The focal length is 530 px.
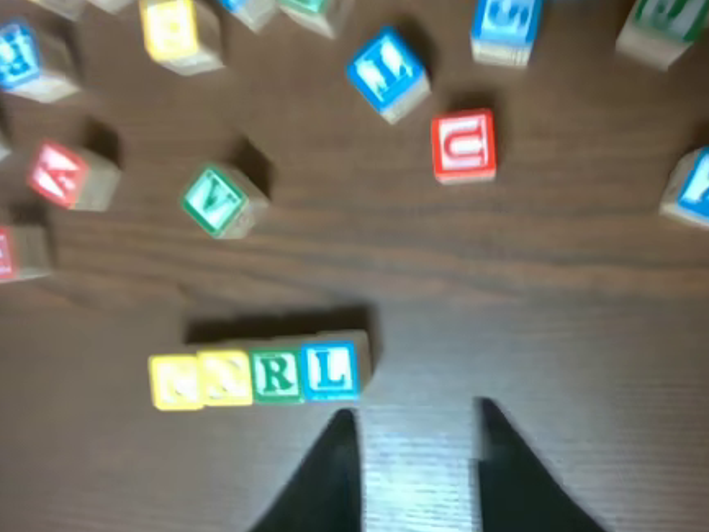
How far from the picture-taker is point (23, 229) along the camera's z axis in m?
0.346

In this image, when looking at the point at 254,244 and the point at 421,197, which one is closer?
the point at 421,197

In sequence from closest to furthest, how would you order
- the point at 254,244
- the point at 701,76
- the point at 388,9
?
the point at 701,76 < the point at 388,9 < the point at 254,244

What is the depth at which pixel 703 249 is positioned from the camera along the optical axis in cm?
25.9

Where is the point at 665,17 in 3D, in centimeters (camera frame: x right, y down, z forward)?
(14.4, -11.6, 23.1)

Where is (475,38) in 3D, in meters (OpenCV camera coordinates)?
(0.060, -0.112, 0.253)

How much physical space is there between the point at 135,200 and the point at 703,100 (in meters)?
0.331

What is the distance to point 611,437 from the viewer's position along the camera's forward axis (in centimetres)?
27.8

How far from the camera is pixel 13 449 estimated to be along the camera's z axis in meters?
0.383

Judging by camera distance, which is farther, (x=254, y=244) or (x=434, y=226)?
(x=254, y=244)

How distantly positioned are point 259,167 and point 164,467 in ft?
0.657

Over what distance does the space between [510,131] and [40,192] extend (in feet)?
0.901

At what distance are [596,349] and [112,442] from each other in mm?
308

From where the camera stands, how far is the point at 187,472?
1.144 feet

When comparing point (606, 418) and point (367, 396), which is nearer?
point (606, 418)

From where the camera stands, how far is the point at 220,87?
0.324 m

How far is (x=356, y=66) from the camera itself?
0.271 metres

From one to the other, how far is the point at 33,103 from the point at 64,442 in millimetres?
224

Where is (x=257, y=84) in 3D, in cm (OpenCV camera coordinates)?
(-5.6, -10.8, 31.7)

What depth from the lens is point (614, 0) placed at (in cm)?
26.2

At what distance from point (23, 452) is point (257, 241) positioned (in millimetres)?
225

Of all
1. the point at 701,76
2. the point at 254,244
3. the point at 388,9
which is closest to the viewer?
the point at 701,76

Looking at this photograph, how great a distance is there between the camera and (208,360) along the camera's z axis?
30.3 cm
